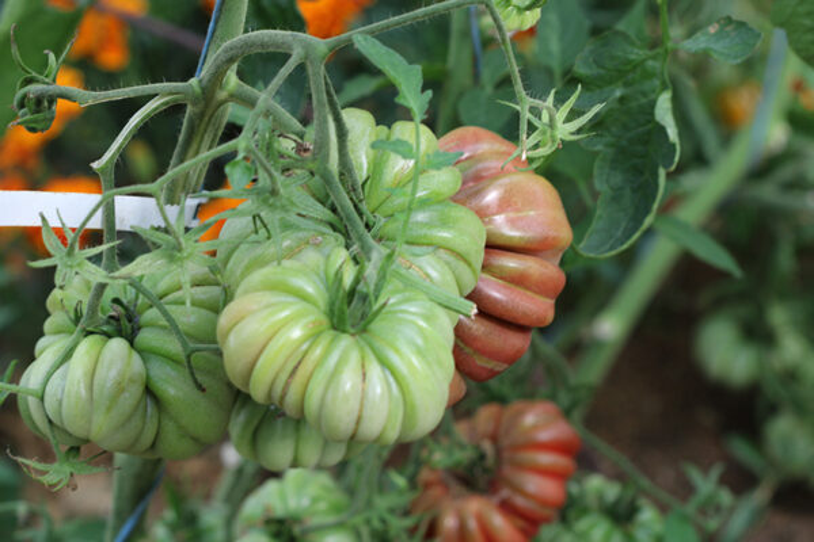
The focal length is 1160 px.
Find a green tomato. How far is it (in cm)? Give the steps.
Pixel: (337, 359)
Edge pixels: (225, 308), (445, 394)
Span in pixels = sqrt((445 - 225)**2 + (394 - 308)**2) = 236 px
Real span ~ 7.8 cm
Depth = focal length * real span / span in pixels = 1160 * 7.8 / 236 = 38.3 cm
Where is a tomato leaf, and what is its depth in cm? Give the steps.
Pixel: (626, 138)
Edge pixels: (623, 249), (628, 35)
Span in pixels = sqrt((628 - 623)**2 + (249 - 35)**2) = 214 px
Real span ~ 10.1 cm
Depth = focal length * real span / span in pixels = 1160 * 10.1 / 214 = 54.7 cm
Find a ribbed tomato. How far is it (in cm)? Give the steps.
Pixel: (506, 251)
Edge pixels: (501, 137), (509, 365)
Span in pixels = sqrt((509 - 501)**2 + (365 - 137)**2) = 228 px
Real span ~ 8.9 cm
Depth = focal length * real span / span in pixels = 1160 * 8.9 / 228 = 45.3 cm
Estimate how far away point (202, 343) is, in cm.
43.4
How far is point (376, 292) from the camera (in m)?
0.388
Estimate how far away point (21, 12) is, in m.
0.574
